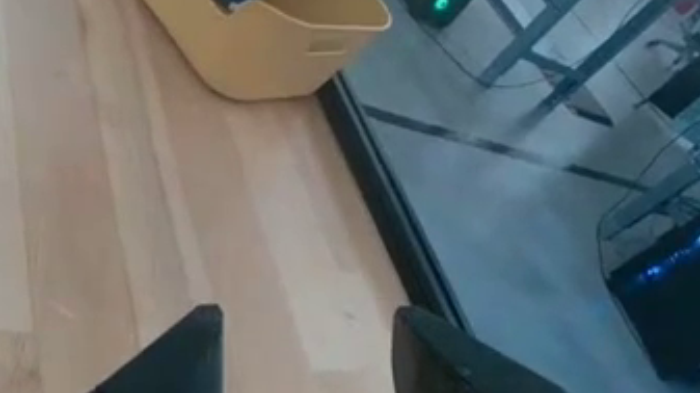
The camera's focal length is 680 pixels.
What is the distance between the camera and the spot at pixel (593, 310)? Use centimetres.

Close to 264.2 centimetres.

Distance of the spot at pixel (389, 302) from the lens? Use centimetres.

About 42.5 centimetres.

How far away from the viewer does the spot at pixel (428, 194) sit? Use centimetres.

It's roughly 245.4 centimetres from the lens.

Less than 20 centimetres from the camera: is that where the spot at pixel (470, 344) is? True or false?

true

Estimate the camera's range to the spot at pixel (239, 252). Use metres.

The depth is 0.368 metres.

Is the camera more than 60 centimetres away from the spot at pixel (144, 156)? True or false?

false

